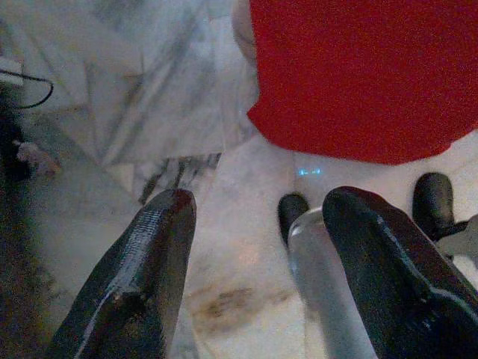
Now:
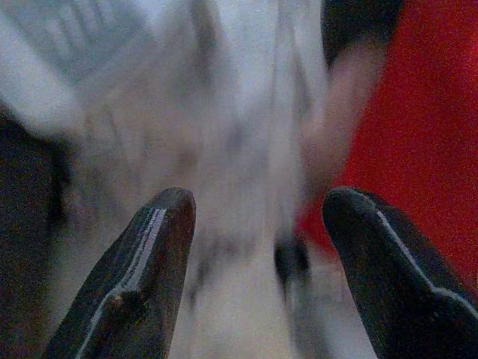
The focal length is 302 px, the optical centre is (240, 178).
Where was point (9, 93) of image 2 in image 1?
out of view
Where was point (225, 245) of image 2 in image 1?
[189, 168]
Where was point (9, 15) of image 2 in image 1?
out of view
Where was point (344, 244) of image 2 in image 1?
on the gripper
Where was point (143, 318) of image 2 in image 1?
on the gripper
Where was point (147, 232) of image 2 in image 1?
on the gripper
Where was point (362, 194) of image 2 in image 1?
on the gripper
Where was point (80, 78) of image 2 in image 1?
out of view
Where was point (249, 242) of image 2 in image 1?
[212, 161]
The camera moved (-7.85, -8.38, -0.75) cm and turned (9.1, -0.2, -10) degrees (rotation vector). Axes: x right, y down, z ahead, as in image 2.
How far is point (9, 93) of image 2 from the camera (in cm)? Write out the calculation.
In image 1: out of view, so can't triangulate
Depth ≈ 29.7 cm
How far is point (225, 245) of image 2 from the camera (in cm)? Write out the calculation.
In image 1: (189, 168)
Lens distortion: small
Without the rotation = (189, 168) rotated by (-9.1, 0.2, 10) degrees = (188, 207)
Parallax in y = 207 − 245 = -38 px
Pixels from centre = 207 − 178 = 29 px
Depth = (focal length × move down − pixels from centre × move ahead) ÷ parallax = (302 × (-8.38) − 29 × (-0.75)) ÷ (-38) = (-2530.76 − (-21.75)) ÷ (-38) = -2509.01 ÷ (-38) = 66.0 cm
